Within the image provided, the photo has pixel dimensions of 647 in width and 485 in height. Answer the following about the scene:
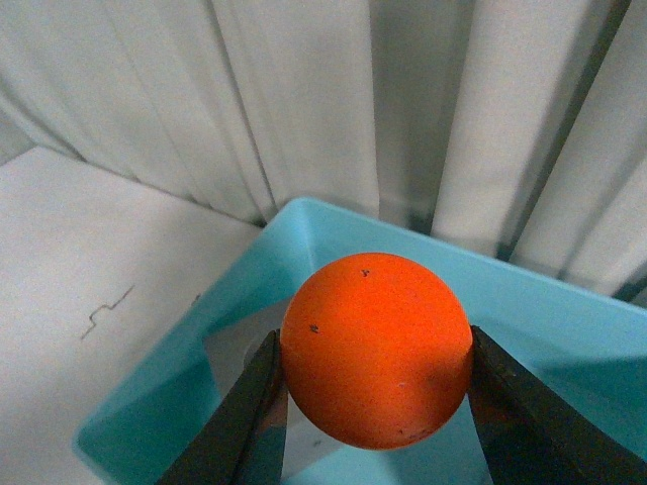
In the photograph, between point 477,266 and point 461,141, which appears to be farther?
point 477,266

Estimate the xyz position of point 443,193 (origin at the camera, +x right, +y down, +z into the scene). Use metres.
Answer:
(0.082, -0.037, 0.277)

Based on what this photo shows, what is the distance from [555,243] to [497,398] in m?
0.23

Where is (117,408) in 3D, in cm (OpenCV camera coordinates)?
(-12.1, 9.4, 23.3)

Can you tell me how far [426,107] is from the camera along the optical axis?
0.845 ft

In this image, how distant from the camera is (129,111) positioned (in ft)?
1.30

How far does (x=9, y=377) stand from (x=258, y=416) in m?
0.42

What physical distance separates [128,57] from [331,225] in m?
0.22

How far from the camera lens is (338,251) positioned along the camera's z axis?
0.37 meters

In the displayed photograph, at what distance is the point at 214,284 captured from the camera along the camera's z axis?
28.0 centimetres

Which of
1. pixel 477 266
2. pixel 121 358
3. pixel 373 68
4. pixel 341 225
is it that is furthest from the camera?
pixel 121 358

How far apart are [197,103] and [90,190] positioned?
0.31 m

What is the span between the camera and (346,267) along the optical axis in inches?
3.87

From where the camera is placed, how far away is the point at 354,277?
0.312 feet

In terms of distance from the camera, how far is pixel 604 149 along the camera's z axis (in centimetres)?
20.5

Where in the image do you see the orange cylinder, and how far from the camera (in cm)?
(377,349), 8.6 cm

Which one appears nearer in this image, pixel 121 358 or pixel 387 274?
pixel 387 274

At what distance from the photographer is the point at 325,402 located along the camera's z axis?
85 mm
